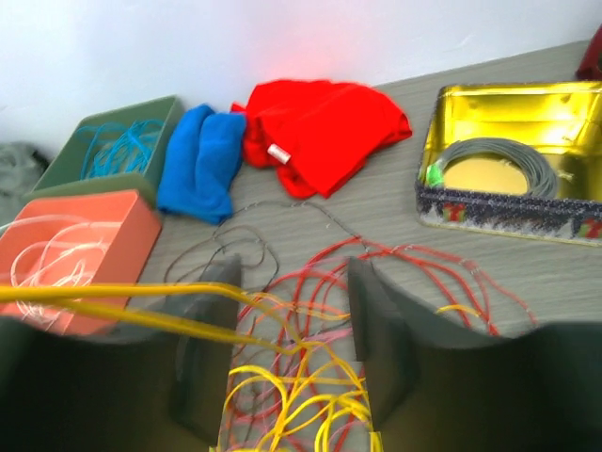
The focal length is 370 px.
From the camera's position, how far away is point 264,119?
0.447 metres

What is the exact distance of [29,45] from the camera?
528 millimetres

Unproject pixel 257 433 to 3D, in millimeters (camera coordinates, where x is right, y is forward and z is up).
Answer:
(-36, 288, -164)

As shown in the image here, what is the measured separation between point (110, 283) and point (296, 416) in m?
0.238

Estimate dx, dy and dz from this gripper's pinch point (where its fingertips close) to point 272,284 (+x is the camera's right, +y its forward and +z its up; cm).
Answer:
(-2.8, 22.5, -4.2)

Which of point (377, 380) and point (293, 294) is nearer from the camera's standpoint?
point (377, 380)

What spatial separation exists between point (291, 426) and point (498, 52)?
549 mm

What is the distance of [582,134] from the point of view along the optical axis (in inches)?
15.65

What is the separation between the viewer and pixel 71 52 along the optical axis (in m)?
0.535

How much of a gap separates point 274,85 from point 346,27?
12.8 cm

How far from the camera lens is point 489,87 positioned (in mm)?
414

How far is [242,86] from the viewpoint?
1.872 feet

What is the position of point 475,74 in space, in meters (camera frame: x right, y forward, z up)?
(0.246, 0.519, 0.214)

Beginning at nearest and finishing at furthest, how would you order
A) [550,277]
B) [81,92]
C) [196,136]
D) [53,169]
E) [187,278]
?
[550,277], [187,278], [196,136], [53,169], [81,92]

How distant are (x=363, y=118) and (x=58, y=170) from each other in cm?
45.7

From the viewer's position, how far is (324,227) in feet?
1.346

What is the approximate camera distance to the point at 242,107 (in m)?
0.507

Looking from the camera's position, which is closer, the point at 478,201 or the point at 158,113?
the point at 478,201

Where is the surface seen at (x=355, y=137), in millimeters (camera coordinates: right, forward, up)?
(63, 441, 105)

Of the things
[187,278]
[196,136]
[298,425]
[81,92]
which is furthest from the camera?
[81,92]

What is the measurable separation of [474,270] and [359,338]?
256 mm

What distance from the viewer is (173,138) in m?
0.503

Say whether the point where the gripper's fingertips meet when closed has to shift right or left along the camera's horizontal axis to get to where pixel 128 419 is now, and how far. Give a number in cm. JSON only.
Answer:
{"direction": "left", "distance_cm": 2.4}

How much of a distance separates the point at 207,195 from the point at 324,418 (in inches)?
10.88

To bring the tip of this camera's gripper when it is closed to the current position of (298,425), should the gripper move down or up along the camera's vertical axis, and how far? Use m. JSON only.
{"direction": "down", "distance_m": 0.137}

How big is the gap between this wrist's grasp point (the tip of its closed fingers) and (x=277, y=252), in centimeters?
25.6

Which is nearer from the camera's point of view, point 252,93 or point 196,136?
point 196,136
